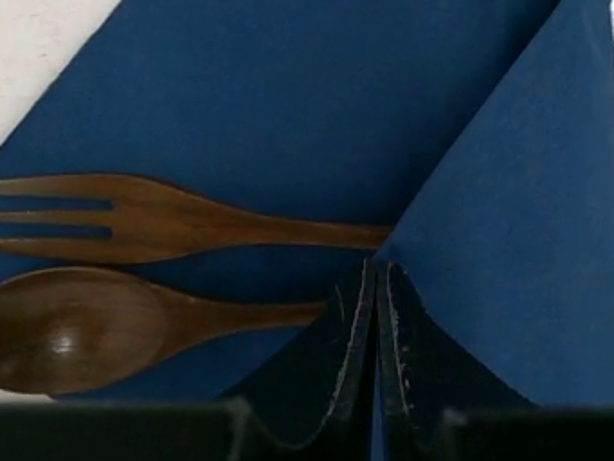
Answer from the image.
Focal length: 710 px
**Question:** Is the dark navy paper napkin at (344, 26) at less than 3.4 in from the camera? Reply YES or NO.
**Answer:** NO.

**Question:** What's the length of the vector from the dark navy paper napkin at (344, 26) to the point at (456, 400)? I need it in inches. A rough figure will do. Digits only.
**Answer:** 4

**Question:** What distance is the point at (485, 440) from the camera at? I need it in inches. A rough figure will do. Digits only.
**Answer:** 1

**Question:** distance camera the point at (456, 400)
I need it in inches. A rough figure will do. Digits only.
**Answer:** 3

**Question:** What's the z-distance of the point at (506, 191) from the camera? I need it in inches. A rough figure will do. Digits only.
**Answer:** 7

